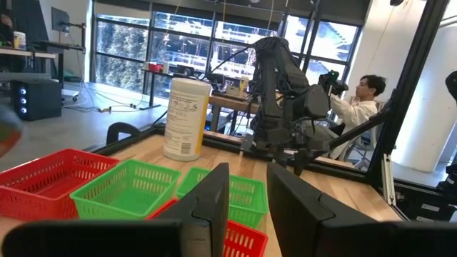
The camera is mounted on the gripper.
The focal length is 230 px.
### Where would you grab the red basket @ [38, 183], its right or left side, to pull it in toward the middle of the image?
Right

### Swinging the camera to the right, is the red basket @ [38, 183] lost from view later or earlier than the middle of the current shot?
Earlier

